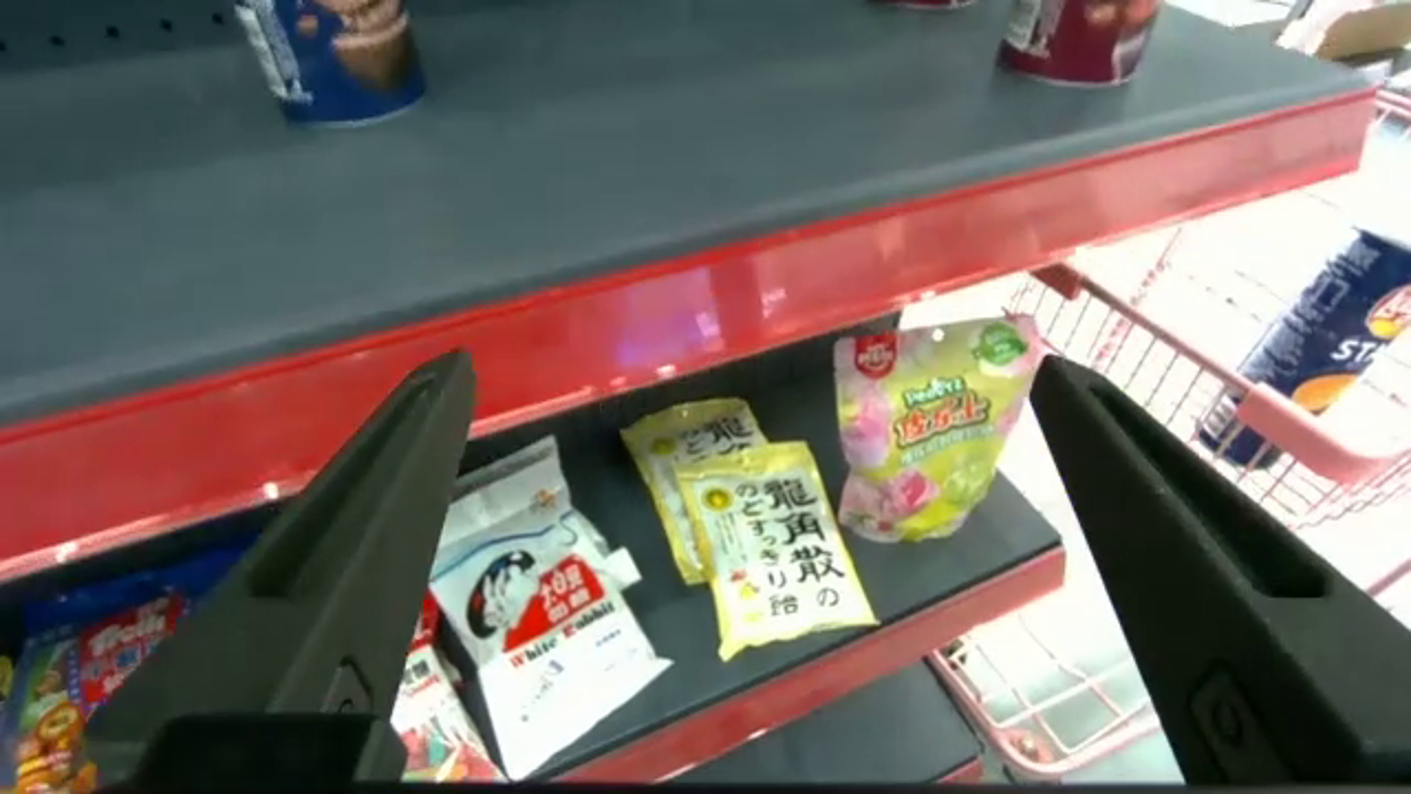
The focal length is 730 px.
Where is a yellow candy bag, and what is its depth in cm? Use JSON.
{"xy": [785, 585], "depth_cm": 60.1}
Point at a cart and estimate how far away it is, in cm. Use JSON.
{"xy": [1046, 682], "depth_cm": 101.1}
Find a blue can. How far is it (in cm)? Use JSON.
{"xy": [1350, 316], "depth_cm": 51.4}
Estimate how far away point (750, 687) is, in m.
0.57
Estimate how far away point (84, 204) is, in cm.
27.9
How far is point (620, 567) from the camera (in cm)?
60.4
